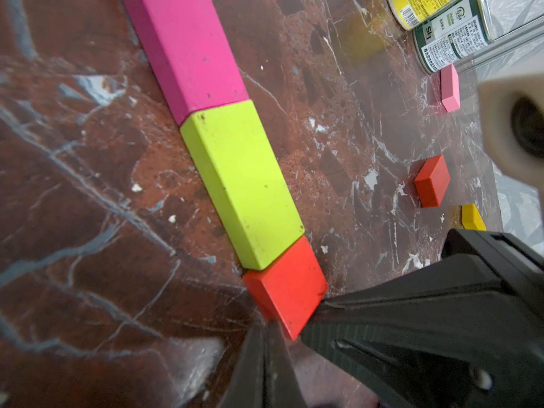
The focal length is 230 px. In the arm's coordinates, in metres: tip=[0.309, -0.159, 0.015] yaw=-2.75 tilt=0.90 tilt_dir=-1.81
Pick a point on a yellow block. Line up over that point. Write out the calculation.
Yellow block: pixel (471, 218)
Going straight down, the gripper lands at: (256, 329)
Gap right in the picture ≈ 0.341 m
Gap up in the picture ≈ 0.076 m
Picture right, in the arm's axes = (cos(yaw), sin(yaw)) = (cos(-2.75), sin(-2.75)) = (-0.924, -0.382)
Picture up, in the arm's axes = (-sin(yaw), cos(yaw)) = (0.382, -0.924)
Move = gap right * picture right + gap up * picture up = 0.341 * (-0.924, -0.382) + 0.076 * (0.382, -0.924) = (-0.286, -0.200) m
New position = tip + move = (0.309, -0.159) + (-0.286, -0.200) = (0.023, -0.359) m
Distance to move = sqrt((-0.286)^2 + (-0.200)^2) = 0.349 m
Lined up before moving (within 0.02 m)? 0.349 >= 0.02, so no
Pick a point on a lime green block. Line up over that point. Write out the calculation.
Lime green block: pixel (224, 136)
Going straight down, the gripper lands at: (256, 329)
Gap right in the picture ≈ -0.027 m
Gap up in the picture ≈ 0.070 m
Picture right, in the arm's axes = (cos(yaw), sin(yaw)) = (cos(-2.75), sin(-2.75)) = (-0.924, -0.382)
Picture up, in the arm's axes = (-sin(yaw), cos(yaw)) = (0.382, -0.924)
Move = gap right * picture right + gap up * picture up = -0.027 * (-0.924, -0.382) + 0.070 * (0.382, -0.924) = (0.052, -0.054) m
New position = tip + move = (0.309, -0.159) + (0.052, -0.054) = (0.361, -0.213) m
Distance to move = sqrt(0.052^2 + (-0.054)^2) = 0.075 m
Lined up before moving (within 0.02 m)? 0.075 >= 0.02, so no
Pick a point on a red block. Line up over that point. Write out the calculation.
Red block: pixel (288, 288)
Going straight down, the gripper lands at: (256, 329)
Gap right in the picture ≈ 0.005 m
Gap up in the picture ≈ 0.016 m
Picture right, in the arm's axes = (cos(yaw), sin(yaw)) = (cos(-2.75), sin(-2.75)) = (-0.924, -0.382)
Picture up, in the arm's axes = (-sin(yaw), cos(yaw)) = (0.382, -0.924)
Move = gap right * picture right + gap up * picture up = 0.005 * (-0.924, -0.382) + 0.016 * (0.382, -0.924) = (0.001, -0.017) m
New position = tip + move = (0.309, -0.159) + (0.001, -0.017) = (0.310, -0.176) m
Distance to move = sqrt(0.001^2 + (-0.017)^2) = 0.017 m
Lined up before moving (within 0.02 m)? 0.017 < 0.02, so yes
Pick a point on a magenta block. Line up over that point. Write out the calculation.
Magenta block: pixel (179, 30)
Going straight down, the gripper lands at: (256, 329)
Gap right in the picture ≈ -0.047 m
Gap up in the picture ≈ 0.102 m
Picture right, in the arm's axes = (cos(yaw), sin(yaw)) = (cos(-2.75), sin(-2.75)) = (-0.924, -0.382)
Picture up, in the arm's axes = (-sin(yaw), cos(yaw)) = (0.382, -0.924)
Move = gap right * picture right + gap up * picture up = -0.047 * (-0.924, -0.382) + 0.102 * (0.382, -0.924) = (0.082, -0.076) m
New position = tip + move = (0.309, -0.159) + (0.082, -0.076) = (0.391, -0.235) m
Distance to move = sqrt(0.082^2 + (-0.076)^2) = 0.112 m
Lined up before moving (within 0.02 m)? 0.112 >= 0.02, so no
